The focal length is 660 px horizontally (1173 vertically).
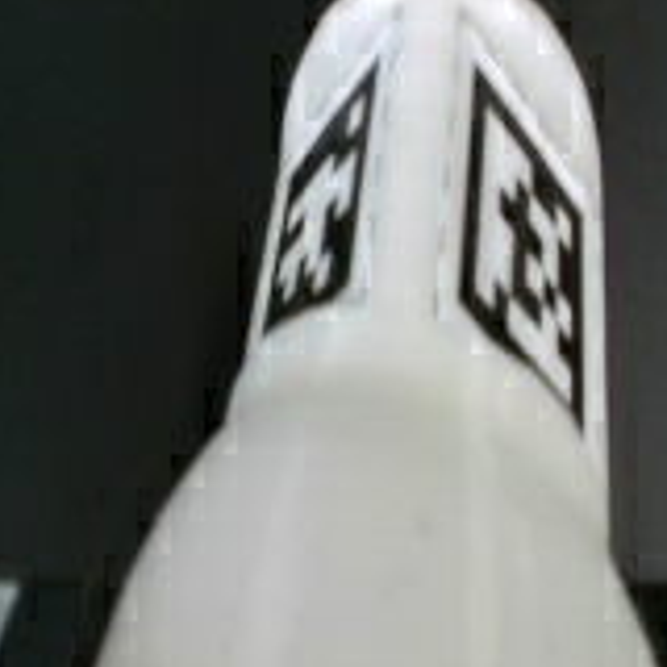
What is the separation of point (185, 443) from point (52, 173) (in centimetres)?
4.1

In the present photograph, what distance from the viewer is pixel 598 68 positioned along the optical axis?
130 millimetres

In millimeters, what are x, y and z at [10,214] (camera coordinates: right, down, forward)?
(-60, -12, 120)

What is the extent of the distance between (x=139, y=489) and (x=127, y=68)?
4.9 centimetres

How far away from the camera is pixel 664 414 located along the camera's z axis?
11.4cm

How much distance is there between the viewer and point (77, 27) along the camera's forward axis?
13.1 cm

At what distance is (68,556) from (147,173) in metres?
0.04

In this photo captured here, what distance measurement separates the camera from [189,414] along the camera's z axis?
112 millimetres

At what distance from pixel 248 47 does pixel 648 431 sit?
0.08 m

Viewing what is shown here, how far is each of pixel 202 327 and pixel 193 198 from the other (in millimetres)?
15

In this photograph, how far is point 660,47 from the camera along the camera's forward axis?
0.432 feet

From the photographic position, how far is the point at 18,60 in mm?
129

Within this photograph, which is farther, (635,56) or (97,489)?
(635,56)

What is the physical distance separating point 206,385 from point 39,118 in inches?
1.85

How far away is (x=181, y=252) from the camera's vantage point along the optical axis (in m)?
0.12

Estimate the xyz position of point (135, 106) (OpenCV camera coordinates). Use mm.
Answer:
(-39, -25, 127)

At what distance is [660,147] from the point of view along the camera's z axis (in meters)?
0.13

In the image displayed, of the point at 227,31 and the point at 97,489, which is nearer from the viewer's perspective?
the point at 97,489

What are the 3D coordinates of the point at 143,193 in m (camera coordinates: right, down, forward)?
(-0.036, -0.015, 0.122)

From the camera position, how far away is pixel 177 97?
127 mm
